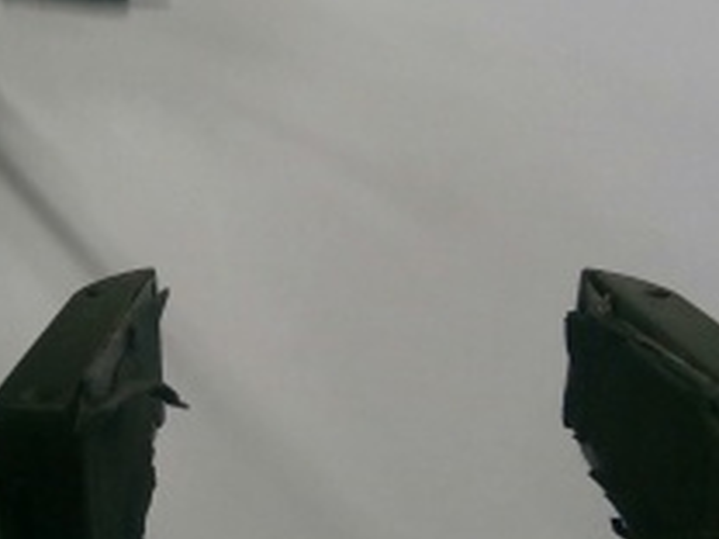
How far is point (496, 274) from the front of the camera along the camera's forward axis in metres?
0.237

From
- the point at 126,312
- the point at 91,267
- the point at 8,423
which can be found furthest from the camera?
the point at 91,267

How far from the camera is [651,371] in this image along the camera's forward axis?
8.2 centimetres

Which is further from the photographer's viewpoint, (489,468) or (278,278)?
(278,278)

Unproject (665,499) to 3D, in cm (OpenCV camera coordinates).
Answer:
(3.1, 2.4, 7.9)

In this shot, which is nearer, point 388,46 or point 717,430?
point 717,430

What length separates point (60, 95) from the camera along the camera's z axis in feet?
0.867

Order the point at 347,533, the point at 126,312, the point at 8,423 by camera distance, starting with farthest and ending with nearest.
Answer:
the point at 347,533
the point at 126,312
the point at 8,423

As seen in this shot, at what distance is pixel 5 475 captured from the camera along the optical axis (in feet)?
0.217

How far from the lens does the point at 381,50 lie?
0.902ft

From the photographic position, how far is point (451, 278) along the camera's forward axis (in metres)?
0.237

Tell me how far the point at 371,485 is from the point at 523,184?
0.360 feet

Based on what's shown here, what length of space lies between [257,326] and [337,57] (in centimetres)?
10.6

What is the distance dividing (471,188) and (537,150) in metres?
0.027

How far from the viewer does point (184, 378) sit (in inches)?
8.69

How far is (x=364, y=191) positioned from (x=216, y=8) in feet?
0.320

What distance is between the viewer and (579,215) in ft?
0.811

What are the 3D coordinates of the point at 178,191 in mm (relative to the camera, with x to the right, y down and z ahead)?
(-61, -26, 248)

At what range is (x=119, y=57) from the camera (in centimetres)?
27.2

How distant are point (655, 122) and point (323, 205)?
11.6cm

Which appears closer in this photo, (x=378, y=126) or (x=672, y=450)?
(x=672, y=450)

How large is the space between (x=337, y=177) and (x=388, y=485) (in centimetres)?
10.1

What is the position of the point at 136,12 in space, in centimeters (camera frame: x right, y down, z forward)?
(-8.5, -9.8, 28.2)
